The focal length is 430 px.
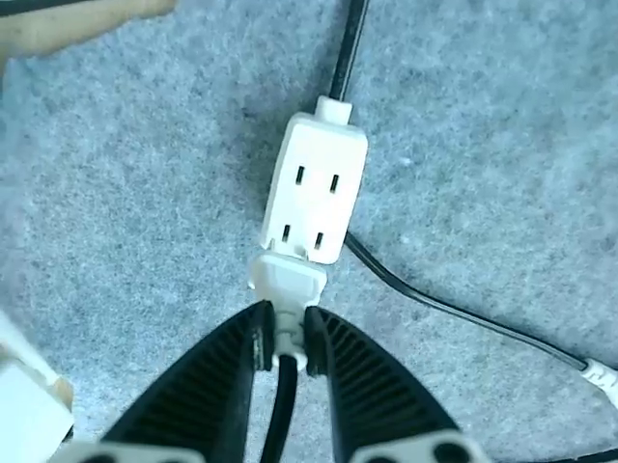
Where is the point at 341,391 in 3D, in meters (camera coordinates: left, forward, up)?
(-0.004, 0.092, -0.034)

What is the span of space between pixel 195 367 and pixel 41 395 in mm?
151

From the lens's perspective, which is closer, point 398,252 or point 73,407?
point 398,252

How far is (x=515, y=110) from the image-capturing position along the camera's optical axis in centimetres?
15.0

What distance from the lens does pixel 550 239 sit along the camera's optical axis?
171 millimetres

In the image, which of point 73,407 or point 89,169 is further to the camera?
point 73,407

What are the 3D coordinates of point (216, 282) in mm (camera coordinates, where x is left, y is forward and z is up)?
(44, 185, -21)

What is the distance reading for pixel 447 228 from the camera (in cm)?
17.0

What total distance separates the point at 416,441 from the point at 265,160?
113 mm

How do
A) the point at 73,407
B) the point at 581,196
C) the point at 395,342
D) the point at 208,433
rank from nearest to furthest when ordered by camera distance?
the point at 208,433 → the point at 581,196 → the point at 395,342 → the point at 73,407

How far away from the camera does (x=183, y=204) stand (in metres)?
0.17

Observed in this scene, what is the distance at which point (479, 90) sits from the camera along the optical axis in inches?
5.83

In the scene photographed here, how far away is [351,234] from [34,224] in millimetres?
127

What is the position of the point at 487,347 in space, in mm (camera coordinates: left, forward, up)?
(-74, 195, -52)

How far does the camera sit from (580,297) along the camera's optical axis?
0.18 metres

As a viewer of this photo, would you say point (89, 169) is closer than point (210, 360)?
No

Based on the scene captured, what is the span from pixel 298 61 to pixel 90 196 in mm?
96

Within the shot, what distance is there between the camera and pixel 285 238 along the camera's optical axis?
0.504 feet

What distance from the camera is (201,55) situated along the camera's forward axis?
5.80 inches

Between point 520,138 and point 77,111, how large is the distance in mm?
158

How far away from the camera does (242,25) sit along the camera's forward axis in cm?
14.3

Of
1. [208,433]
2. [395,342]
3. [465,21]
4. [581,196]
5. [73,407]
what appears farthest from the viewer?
[73,407]

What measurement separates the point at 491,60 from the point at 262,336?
0.11 meters
